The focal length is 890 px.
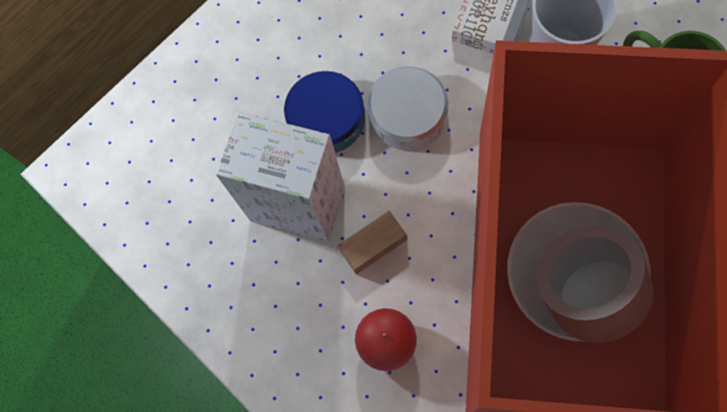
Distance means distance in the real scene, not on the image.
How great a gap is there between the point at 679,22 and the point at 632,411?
19.52 inches

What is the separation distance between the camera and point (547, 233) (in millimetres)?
906

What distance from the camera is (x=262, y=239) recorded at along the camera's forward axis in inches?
36.96

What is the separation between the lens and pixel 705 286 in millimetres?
761

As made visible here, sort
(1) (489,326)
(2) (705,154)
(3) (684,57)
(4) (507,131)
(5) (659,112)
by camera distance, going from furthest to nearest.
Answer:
(4) (507,131), (5) (659,112), (2) (705,154), (3) (684,57), (1) (489,326)

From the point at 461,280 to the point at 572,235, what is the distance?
12.3 centimetres

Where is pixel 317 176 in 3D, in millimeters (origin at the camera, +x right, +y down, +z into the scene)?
(-41, -26, 787)

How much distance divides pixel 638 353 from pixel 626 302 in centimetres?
10.4

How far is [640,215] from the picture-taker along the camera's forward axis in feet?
3.01

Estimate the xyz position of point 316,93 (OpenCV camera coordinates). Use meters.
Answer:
(-0.049, -0.118, 0.941)

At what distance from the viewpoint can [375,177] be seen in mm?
949

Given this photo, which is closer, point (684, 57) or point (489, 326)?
point (489, 326)

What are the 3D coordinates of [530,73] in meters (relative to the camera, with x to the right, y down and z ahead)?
(0.146, -0.116, 0.782)

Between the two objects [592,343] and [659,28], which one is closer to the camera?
[592,343]

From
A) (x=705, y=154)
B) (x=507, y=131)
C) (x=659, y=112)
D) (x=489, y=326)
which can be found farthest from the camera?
(x=507, y=131)

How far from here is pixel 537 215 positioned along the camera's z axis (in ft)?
2.91

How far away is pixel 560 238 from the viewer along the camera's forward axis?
0.87 m

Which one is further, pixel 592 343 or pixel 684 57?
pixel 592 343

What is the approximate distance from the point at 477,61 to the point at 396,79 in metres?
0.10

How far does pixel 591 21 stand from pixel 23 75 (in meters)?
0.67

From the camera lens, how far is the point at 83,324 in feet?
5.24

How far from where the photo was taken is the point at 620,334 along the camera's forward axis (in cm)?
83.1

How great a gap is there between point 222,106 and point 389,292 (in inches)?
10.95
